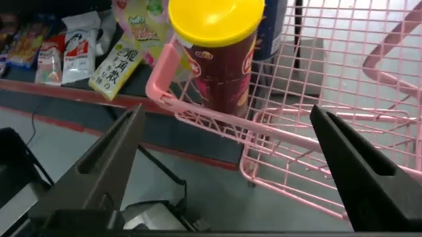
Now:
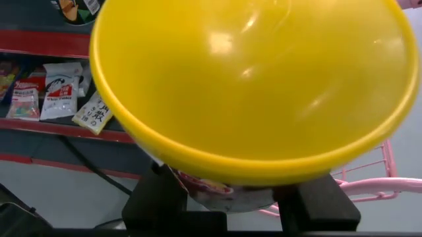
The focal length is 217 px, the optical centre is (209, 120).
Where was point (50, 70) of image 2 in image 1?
[70, 26]
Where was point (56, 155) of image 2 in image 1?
[101, 125]
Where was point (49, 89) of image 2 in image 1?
[68, 48]
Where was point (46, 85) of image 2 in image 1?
[65, 43]
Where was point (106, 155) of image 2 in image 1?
[146, 127]
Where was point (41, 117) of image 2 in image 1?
[63, 81]
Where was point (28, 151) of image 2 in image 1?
[79, 120]
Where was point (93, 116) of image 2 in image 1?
[108, 77]
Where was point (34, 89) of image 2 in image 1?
[54, 49]
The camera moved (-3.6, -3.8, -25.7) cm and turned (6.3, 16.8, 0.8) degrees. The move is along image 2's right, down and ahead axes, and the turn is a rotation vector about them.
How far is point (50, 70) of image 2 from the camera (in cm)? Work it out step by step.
In image 1: (70, 26)
Lens distortion: small
Without the rotation = (70, 26) rotated by (-6.3, -16.8, -0.8) degrees = (-35, 34)
Shift in x = -35 - 50 = -85 px
Pixels from centre = -35 - 209 = -244 px
Depth = (focal length × move right - pixels from centre × move ahead) / shift = (217 × (-3.6) - (-244) × (-25.7)) / (-85) = (-781.2 - 6270.8) / (-85) = -7052 / (-85) = 83.0 cm
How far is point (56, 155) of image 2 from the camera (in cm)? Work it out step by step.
In image 1: (101, 125)
Lens distortion: small
Without the rotation = (101, 125) rotated by (-6.3, -16.8, -0.8) degrees = (3, 156)
Shift in x = 3 - 56 = -53 px
Pixels from centre = 3 - 209 = -206 px
Depth = (focal length × move right - pixels from centre × move ahead) / shift = (217 × (-3.6) - (-206) × (-25.7)) / (-53) = (-781.2 - 5294.2) / (-53) = -6075.4 / (-53) = 114.6 cm
